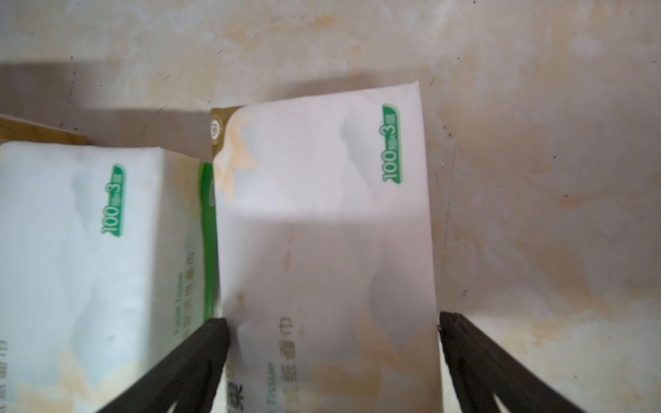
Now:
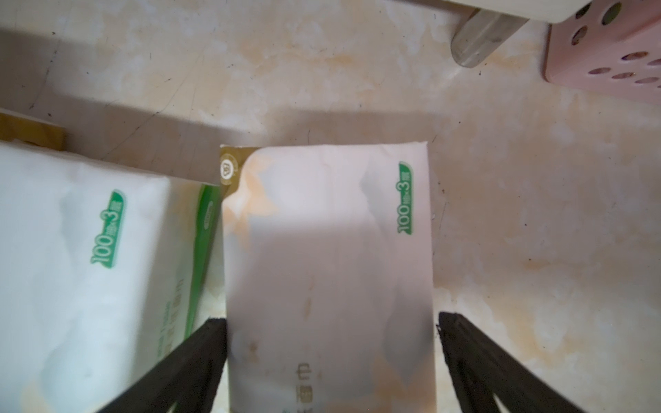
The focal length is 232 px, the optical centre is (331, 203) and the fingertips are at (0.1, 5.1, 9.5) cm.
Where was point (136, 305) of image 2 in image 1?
[146, 270]
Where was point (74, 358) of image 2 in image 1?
[98, 323]
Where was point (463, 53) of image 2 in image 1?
out of view
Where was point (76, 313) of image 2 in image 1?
[94, 279]
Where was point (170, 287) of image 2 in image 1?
[181, 258]
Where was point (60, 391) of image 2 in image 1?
[90, 354]
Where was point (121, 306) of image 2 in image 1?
[132, 271]
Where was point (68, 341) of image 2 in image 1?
[91, 307]
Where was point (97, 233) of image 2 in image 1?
[104, 205]
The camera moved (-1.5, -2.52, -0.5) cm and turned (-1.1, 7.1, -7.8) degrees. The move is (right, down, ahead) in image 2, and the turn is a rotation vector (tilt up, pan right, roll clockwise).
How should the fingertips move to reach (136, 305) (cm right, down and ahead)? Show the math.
Same point in image 1: (146, 270)
Lens distortion: small
Corrected for the turn = (146, 270) rotated by (1.1, -7.1, 7.8) degrees = (86, 242)
Shift in y = 242 − 305 = -63 px
Pixels from centre = 242 − 203 = 39 px
Depth = (focal length × move down − pixels from centre × move ahead) ÷ shift = (232 × (-2.52) − 39 × (-0.5)) ÷ (-63) = (-584.64 − (-19.5)) ÷ (-63) = -565.14 ÷ (-63) = 9.0 cm
Right of the camera ≈ -7.6 cm
Down from the camera ≈ 3.7 cm
Offset = (right, down, depth) − fingertips = (-7.6, 3.7, 9.0) − (0.1, 5.1, 9.5) = (-7.7, -1.4, -0.5) cm
If I closed now, would that point be between the fingertips? no
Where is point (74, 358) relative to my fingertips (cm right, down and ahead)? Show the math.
Same point in image 1: (98, 323)
Lens distortion: small
Corrected for the turn = (98, 323) rotated by (1.1, -7.1, 7.8) degrees = (17, 296)
Shift in y = 296 − 358 = -62 px
Pixels from centre = 296 − 203 = 93 px
Depth = (focal length × move down − pixels from centre × move ahead) ÷ shift = (232 × (-2.52) − 93 × (-0.5)) ÷ (-62) = (-584.64 − (-46.5)) ÷ (-62) = -538.14 ÷ (-62) = 8.7 cm
Right of the camera ≈ -9.7 cm
Down from the camera ≈ 5.4 cm
Offset = (right, down, depth) − fingertips = (-9.7, 5.4, 8.7) − (0.1, 5.1, 9.5) = (-9.8, 0.3, -0.8) cm
If I closed now, would that point be between the fingertips? no
